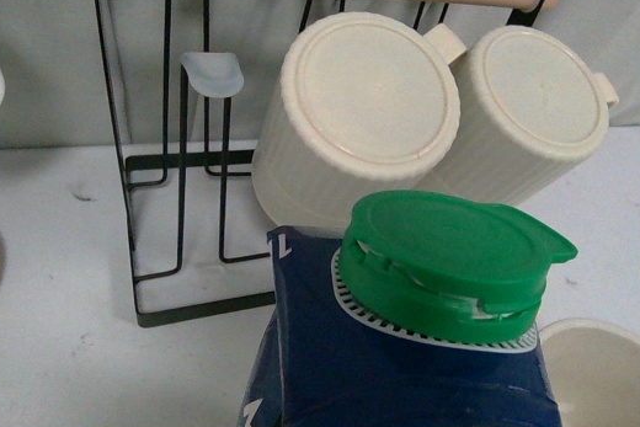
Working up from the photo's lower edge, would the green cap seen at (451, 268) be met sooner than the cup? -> yes
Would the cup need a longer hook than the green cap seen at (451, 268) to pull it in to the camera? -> yes
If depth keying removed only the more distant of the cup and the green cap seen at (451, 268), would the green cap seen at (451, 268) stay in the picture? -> yes
